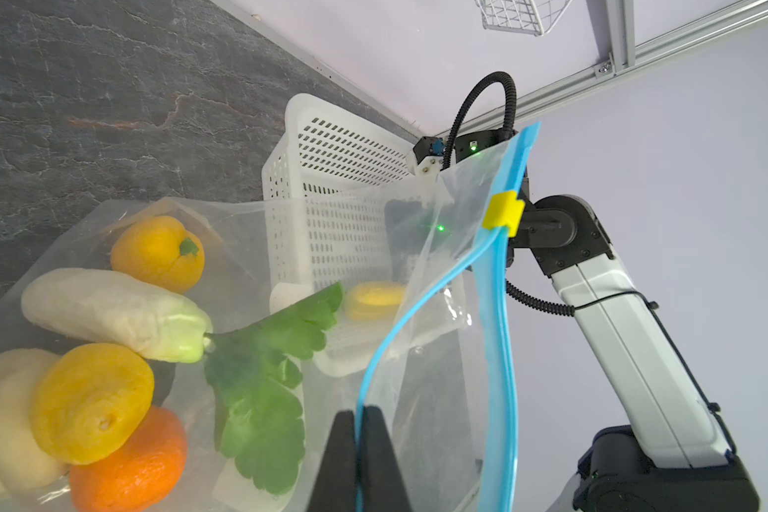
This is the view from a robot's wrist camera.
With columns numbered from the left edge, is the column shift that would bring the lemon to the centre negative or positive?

Positive

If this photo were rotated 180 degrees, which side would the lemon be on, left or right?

Right

